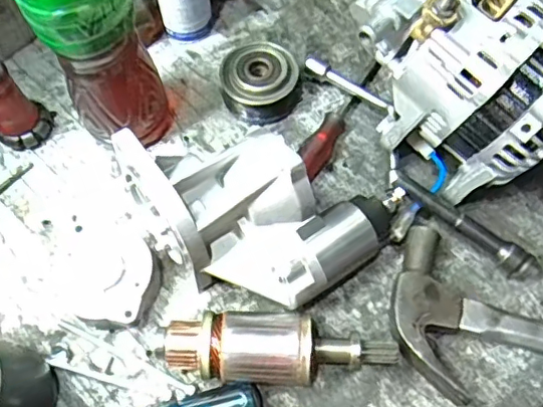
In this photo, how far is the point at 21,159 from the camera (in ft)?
1.74

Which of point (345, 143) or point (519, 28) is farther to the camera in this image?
point (345, 143)

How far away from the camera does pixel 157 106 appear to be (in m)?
0.50

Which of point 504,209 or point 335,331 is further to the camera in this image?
point 504,209

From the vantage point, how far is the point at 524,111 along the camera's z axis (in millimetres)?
403

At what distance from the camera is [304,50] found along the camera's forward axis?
0.58 m

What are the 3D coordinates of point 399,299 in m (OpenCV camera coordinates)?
(0.099, 0.074, 0.437)

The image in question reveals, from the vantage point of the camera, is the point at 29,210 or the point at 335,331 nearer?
the point at 335,331

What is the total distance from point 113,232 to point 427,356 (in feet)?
0.86

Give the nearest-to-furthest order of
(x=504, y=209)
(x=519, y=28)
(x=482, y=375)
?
(x=519, y=28) < (x=482, y=375) < (x=504, y=209)

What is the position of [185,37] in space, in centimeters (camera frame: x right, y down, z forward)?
(-8.9, -17.0, 58.3)

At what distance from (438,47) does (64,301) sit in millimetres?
352

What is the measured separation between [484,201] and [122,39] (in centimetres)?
33.3

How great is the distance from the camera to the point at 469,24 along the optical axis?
405mm

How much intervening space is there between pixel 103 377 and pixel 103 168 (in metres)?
0.19

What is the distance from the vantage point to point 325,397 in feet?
1.42

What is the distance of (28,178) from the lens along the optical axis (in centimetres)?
52.2

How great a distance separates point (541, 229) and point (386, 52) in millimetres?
202

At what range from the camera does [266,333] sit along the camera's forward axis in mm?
408

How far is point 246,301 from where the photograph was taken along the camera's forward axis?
46.9 cm

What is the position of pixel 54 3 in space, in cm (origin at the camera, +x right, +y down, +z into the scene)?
(-13.8, -12.7, 36.1)

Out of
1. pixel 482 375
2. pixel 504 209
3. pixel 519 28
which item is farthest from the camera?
pixel 504 209

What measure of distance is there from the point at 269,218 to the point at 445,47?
175 millimetres
